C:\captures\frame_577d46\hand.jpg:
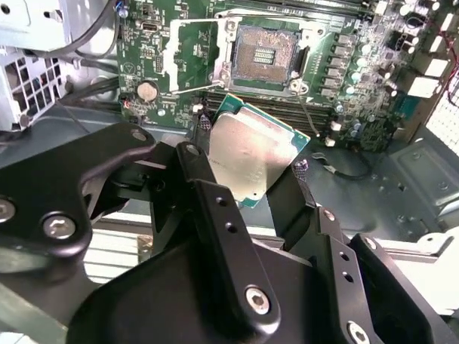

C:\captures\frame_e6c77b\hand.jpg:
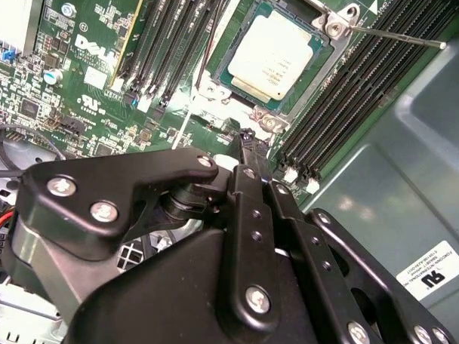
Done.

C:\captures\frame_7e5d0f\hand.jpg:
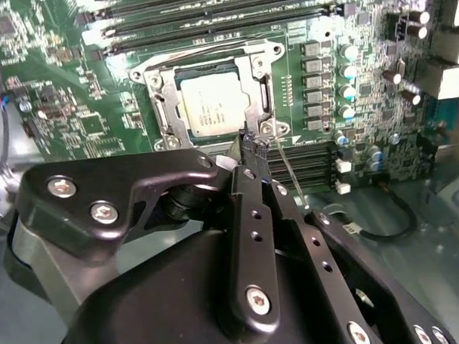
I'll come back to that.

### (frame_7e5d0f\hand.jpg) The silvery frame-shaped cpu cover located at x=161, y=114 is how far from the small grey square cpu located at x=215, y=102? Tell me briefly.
Around 3.8 cm, point to point.

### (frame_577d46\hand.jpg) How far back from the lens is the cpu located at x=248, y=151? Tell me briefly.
14.7 cm, roughly.

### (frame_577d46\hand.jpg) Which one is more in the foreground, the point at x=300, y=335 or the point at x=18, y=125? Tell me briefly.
The point at x=300, y=335, I think.

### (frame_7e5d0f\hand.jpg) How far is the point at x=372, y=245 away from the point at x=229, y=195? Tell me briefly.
Straight line: 14.2 cm.

